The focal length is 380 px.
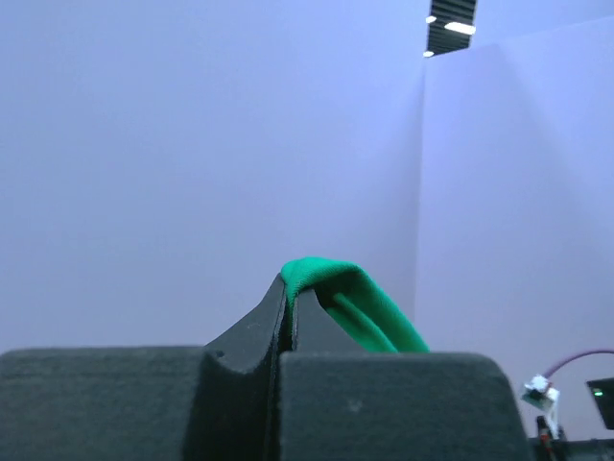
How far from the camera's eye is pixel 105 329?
582mm

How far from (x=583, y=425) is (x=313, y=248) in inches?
27.02

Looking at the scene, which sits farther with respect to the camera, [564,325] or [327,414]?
[564,325]

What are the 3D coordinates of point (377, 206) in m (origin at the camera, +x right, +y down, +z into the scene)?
(0.165, -0.073, 0.918)

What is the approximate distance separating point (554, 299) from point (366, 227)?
439 mm

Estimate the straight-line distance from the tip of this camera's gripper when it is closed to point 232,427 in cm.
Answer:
9.8

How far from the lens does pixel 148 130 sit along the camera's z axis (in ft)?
1.870

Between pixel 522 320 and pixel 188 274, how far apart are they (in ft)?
2.429

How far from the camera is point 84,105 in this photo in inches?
20.22

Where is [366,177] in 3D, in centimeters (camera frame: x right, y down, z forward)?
(13.1, -13.7, 88.0)

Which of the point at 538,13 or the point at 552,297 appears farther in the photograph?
the point at 538,13

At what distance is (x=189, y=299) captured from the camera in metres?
0.664

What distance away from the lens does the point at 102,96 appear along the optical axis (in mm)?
524

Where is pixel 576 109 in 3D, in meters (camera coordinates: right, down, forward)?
(0.542, -0.256, 0.756)

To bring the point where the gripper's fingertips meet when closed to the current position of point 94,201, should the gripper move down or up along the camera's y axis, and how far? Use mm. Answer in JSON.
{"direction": "up", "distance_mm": 67}

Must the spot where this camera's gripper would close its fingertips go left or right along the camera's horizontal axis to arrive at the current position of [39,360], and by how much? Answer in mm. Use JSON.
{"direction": "left", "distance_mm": 19}

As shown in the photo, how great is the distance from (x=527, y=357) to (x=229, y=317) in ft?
2.225

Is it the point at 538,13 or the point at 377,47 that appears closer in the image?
the point at 377,47

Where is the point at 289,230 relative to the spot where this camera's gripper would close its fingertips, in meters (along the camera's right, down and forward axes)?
(-0.037, -0.026, 0.620)

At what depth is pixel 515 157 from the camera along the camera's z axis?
0.836m

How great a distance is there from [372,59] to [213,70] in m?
0.389

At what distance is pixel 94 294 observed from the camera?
1.849 ft

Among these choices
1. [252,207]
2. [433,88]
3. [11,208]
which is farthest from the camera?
[433,88]

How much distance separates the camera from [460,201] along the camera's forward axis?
3.029 ft

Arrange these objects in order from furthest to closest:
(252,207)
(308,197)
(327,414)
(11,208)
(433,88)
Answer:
(433,88)
(308,197)
(252,207)
(11,208)
(327,414)

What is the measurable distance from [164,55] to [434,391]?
65.0 cm

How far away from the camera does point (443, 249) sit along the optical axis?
0.964 m
